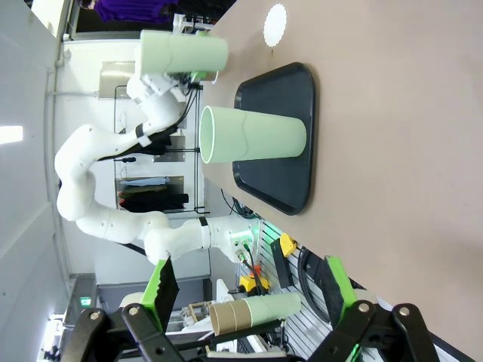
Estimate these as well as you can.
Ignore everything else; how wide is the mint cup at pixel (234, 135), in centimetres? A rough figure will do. Approx. 7cm
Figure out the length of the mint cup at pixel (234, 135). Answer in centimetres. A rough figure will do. Approx. 17cm
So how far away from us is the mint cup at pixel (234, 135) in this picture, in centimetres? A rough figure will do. Approx. 37cm
